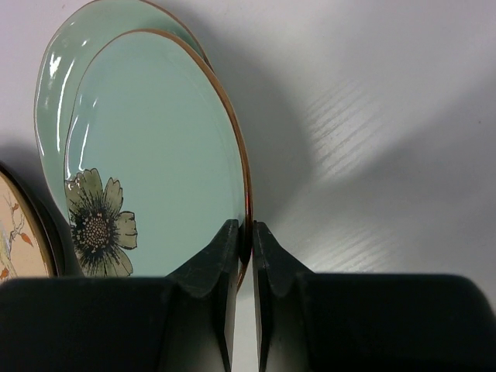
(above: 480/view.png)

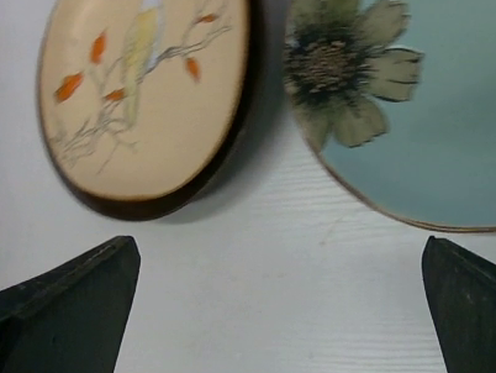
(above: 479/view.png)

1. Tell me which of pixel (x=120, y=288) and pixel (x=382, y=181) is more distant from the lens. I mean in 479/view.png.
pixel (x=382, y=181)
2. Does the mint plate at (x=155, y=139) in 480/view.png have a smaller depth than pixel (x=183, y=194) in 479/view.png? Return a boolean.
true
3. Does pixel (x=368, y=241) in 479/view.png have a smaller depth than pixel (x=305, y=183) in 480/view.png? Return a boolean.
false
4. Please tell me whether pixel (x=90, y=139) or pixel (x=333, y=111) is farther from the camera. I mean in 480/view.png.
pixel (x=90, y=139)
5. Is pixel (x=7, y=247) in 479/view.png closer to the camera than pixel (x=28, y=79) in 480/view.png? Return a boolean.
false
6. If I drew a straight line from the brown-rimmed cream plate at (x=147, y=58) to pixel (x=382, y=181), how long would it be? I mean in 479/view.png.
19.8cm
